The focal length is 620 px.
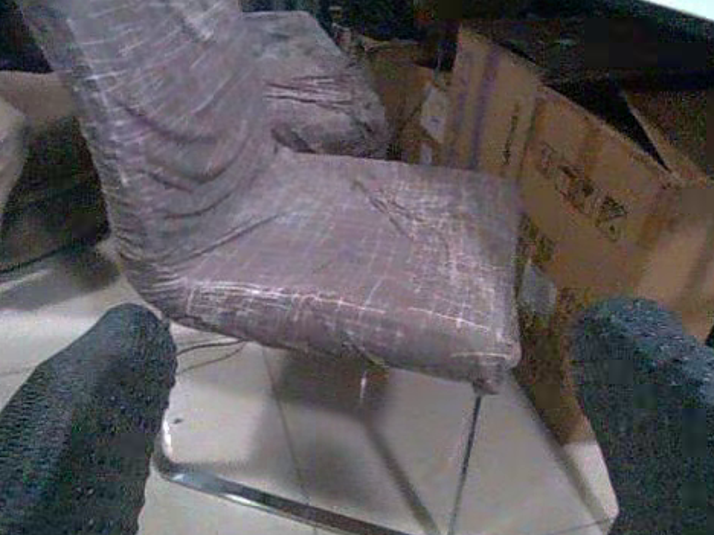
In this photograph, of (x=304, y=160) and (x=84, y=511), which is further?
(x=304, y=160)

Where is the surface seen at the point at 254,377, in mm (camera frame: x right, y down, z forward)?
(-195, 208, 1168)

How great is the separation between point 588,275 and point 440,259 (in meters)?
0.31

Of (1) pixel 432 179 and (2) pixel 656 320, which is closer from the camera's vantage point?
(2) pixel 656 320

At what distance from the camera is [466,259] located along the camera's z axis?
2.575 feet

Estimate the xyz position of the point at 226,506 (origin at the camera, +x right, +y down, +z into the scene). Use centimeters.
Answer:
(-20.3, 37.3, 94.8)

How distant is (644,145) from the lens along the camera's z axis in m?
0.85

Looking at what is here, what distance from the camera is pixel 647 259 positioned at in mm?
851

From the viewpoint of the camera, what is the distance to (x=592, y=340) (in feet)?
0.31

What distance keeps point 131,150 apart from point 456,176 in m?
0.48

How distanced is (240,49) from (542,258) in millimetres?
595

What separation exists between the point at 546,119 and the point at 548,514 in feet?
2.06

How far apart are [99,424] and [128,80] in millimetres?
678

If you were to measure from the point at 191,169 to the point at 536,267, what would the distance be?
0.62 meters

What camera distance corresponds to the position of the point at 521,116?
3.626 ft

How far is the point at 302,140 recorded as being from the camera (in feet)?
3.65

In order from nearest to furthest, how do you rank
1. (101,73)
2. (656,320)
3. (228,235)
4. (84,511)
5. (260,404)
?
1. (84,511)
2. (656,320)
3. (101,73)
4. (228,235)
5. (260,404)

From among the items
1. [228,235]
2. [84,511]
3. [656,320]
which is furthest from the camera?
[228,235]

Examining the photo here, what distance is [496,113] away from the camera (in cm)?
118.3

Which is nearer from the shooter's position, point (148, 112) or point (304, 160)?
point (148, 112)

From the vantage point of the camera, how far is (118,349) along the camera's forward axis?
0.268 feet

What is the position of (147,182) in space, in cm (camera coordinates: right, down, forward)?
(-23.7, -9.6, 69.5)

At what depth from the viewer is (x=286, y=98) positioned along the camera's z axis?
1177 millimetres
